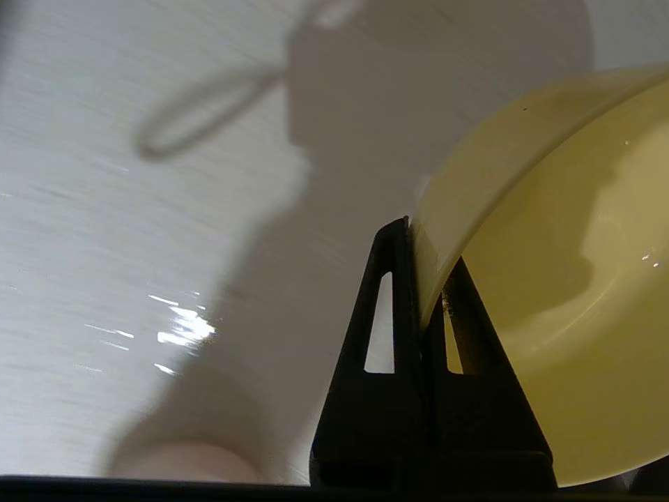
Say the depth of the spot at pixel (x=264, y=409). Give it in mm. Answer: About 304 millimetres.
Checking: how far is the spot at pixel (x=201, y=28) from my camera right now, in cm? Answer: About 25.5 centimetres.
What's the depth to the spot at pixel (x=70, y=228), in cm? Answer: About 26.9 centimetres.
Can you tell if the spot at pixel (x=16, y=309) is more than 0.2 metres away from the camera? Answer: Yes.
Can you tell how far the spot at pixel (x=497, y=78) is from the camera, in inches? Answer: About 10.9 inches.
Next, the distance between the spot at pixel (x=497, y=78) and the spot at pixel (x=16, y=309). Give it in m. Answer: About 0.321 metres.
